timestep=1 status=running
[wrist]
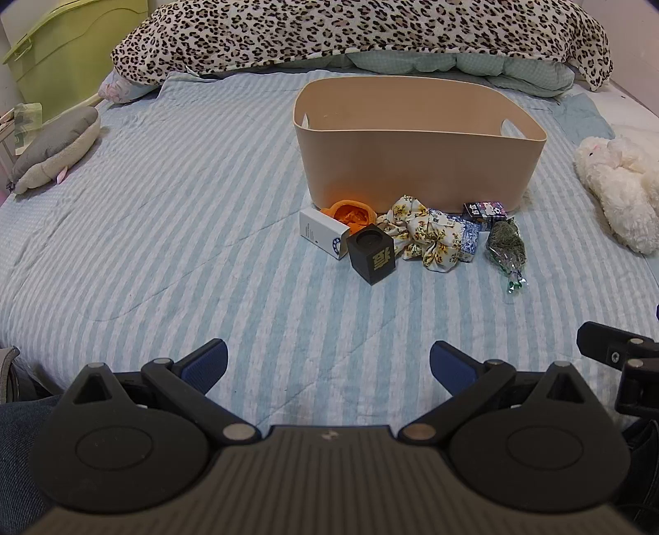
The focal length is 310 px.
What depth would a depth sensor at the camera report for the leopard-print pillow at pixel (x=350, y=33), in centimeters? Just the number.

61.4

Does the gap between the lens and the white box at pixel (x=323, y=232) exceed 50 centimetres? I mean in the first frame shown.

no

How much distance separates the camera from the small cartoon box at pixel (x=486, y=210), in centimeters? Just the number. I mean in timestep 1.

32.1

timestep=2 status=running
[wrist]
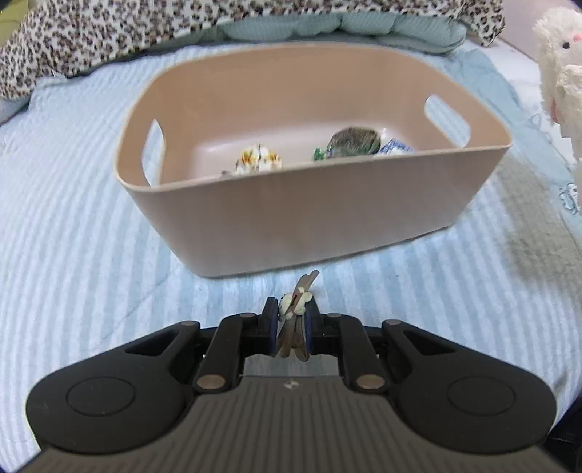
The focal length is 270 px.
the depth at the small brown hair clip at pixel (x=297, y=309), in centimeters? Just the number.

13.1

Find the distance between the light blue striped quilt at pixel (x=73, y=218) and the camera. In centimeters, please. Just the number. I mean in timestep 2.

23.6

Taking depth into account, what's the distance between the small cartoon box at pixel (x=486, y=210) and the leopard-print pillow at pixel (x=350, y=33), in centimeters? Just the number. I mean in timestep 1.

62.3

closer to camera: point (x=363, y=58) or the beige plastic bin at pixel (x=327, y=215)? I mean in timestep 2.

beige plastic bin at pixel (x=327, y=215)

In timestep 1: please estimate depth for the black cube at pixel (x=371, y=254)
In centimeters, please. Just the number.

27.0

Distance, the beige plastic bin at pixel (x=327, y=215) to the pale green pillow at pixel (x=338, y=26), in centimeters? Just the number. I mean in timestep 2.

69.9

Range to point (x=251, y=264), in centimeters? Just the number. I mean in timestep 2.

19.7

